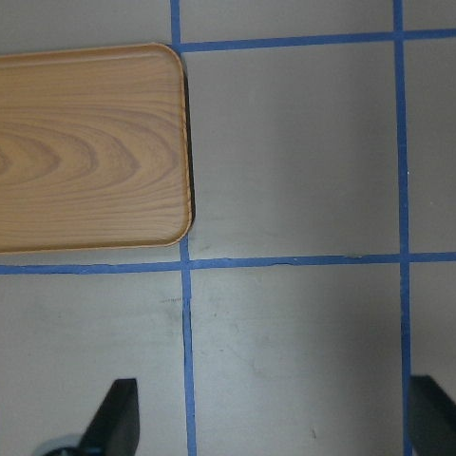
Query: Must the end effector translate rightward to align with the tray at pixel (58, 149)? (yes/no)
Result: no
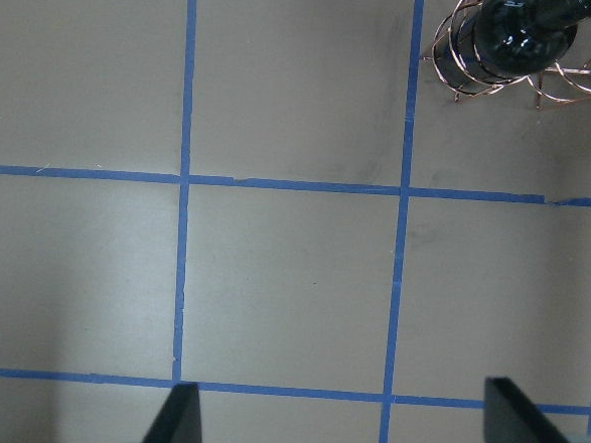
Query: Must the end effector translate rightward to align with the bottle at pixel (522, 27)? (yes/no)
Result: yes
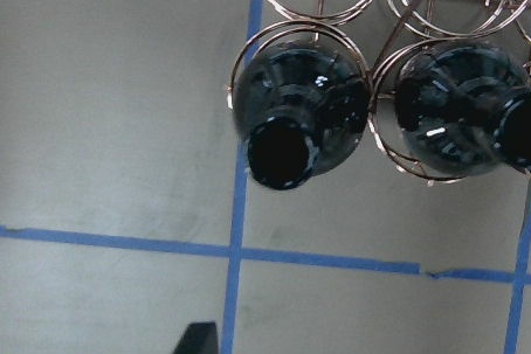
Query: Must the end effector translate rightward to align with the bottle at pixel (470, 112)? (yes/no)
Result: yes
